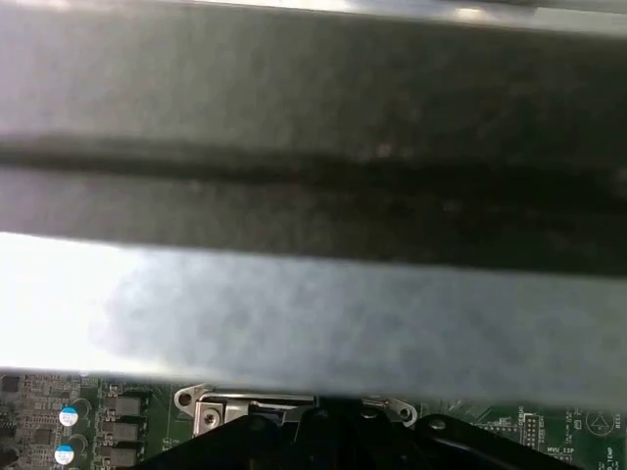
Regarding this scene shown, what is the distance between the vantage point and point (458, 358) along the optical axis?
107 mm

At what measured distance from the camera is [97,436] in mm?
162

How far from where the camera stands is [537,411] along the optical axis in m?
0.166

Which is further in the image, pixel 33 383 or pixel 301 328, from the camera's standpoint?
pixel 33 383

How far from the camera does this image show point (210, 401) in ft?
0.528

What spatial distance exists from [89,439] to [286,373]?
0.373 ft

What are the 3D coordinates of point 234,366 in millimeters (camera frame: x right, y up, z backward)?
(-21, -35, -107)

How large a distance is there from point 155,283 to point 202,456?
4.7 centimetres

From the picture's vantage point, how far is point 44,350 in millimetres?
108

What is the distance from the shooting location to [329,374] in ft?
0.349

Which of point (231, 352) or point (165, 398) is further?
point (165, 398)

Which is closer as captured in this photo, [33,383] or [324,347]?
[324,347]

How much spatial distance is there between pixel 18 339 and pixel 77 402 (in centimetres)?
6.8

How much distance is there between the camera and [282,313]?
0.352 feet

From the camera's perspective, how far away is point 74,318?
0.107 m

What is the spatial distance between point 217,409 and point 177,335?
6.9 centimetres

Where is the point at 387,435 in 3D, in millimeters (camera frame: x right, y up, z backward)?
(18, -46, -90)

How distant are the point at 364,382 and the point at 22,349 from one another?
9.6cm

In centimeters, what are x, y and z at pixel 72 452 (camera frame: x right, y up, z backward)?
(-9.6, -8.6, -15.4)

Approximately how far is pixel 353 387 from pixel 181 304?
0.053 m

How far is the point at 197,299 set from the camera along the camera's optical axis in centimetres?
10.7
